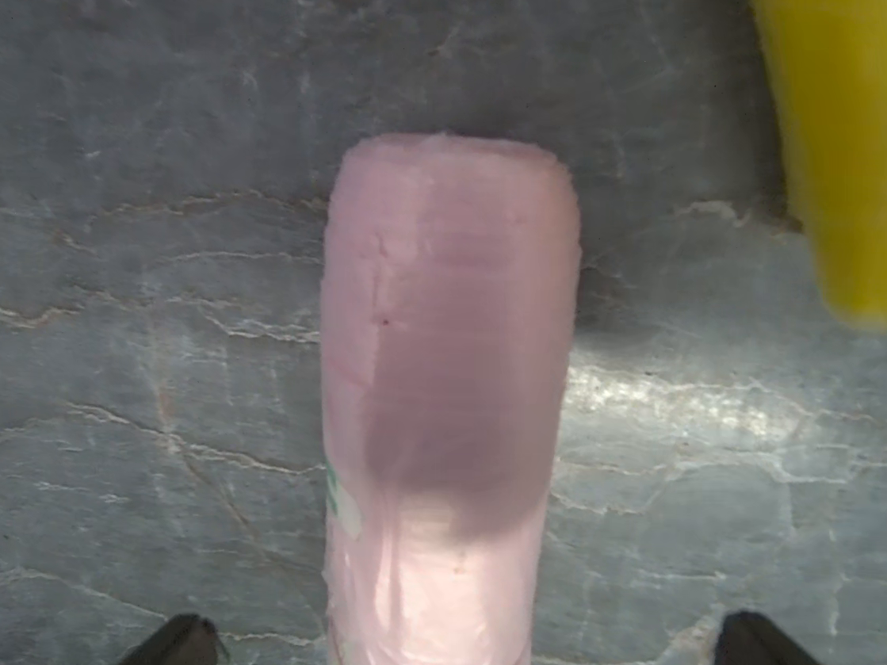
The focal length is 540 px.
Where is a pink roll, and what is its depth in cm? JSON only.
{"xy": [446, 448], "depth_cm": 9.4}
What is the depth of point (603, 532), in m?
0.153
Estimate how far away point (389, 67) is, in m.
0.113
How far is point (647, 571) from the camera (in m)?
0.157
